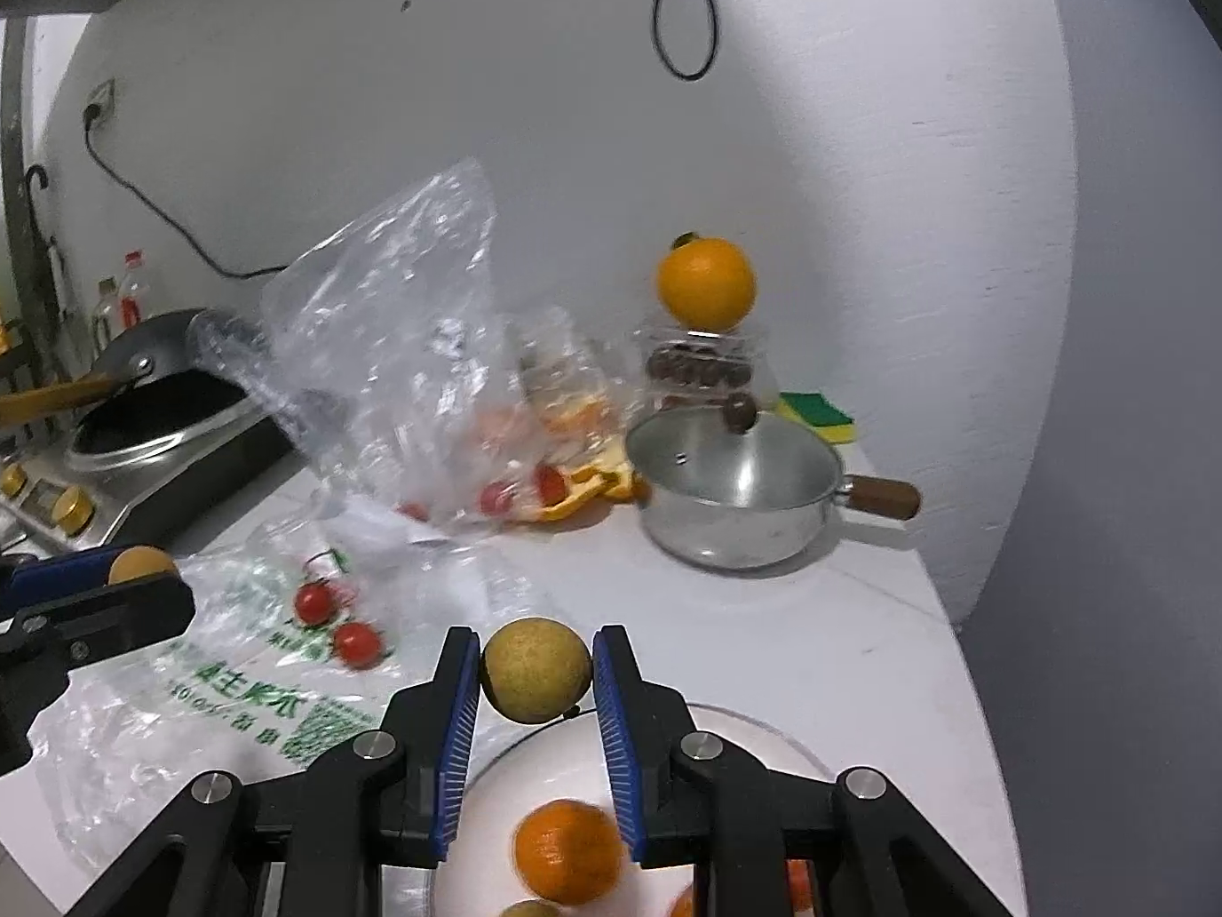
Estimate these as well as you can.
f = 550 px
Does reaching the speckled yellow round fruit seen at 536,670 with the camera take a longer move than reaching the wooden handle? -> no
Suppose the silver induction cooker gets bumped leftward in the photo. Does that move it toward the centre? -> no
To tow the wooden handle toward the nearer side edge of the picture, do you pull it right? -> yes
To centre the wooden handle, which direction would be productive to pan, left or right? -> right
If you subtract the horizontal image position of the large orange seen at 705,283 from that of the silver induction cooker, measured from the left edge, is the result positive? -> no
